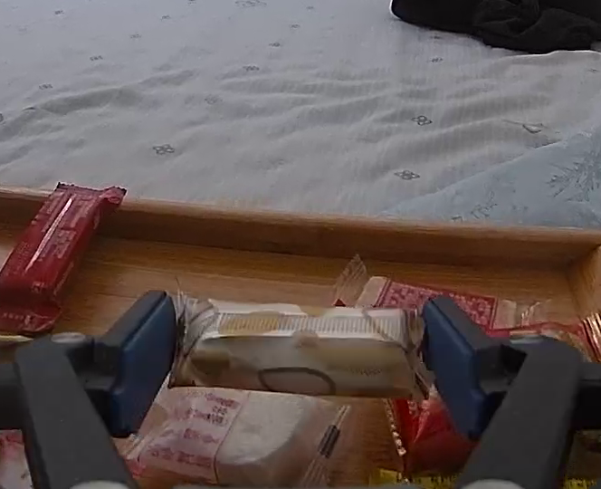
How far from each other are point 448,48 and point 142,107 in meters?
0.310

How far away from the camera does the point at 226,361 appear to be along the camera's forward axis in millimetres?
136

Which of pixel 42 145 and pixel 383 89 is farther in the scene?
pixel 383 89

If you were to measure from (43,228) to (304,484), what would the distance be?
159 mm

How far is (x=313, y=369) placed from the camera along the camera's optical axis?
13.6cm

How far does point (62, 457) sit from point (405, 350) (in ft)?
0.270

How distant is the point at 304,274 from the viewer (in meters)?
0.289

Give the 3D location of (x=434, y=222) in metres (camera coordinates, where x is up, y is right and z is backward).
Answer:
(0.009, 0.060, -0.298)

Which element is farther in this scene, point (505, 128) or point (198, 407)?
point (505, 128)

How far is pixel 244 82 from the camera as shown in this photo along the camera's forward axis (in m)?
0.514

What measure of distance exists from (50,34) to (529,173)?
53.4 cm

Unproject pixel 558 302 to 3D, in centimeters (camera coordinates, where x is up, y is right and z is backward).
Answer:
(-2.7, 10.9, -27.2)

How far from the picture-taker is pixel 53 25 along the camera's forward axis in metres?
0.693

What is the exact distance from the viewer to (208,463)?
0.614ft

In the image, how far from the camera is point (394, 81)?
0.516m

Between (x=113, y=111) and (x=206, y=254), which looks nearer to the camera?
(x=206, y=254)

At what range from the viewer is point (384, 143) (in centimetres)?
41.9

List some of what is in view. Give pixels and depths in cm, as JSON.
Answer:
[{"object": "pale beige wrapped snack", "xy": [303, 347], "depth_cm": 13.6}, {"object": "tray", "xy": [380, 231], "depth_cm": 29.2}]
